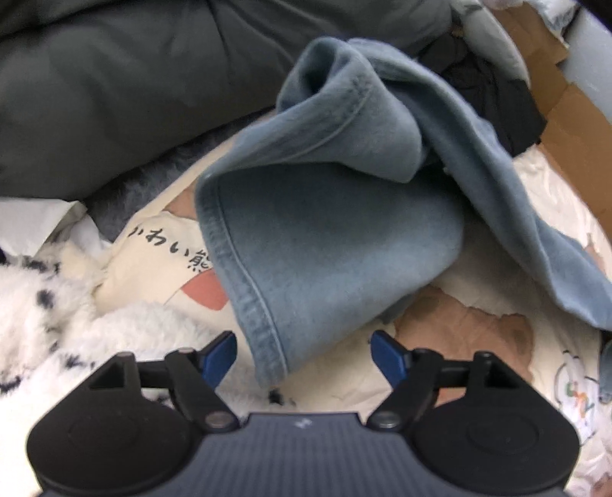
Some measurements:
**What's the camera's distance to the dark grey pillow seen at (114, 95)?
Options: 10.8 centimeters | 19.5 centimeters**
19.5 centimeters

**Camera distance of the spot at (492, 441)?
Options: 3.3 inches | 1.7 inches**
1.7 inches

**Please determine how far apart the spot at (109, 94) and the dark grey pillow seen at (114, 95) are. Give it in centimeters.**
0.7 centimeters

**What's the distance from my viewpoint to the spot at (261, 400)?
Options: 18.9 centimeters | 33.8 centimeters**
18.9 centimeters

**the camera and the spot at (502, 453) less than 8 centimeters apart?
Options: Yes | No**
Yes

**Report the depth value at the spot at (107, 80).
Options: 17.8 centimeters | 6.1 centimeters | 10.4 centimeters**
17.8 centimeters

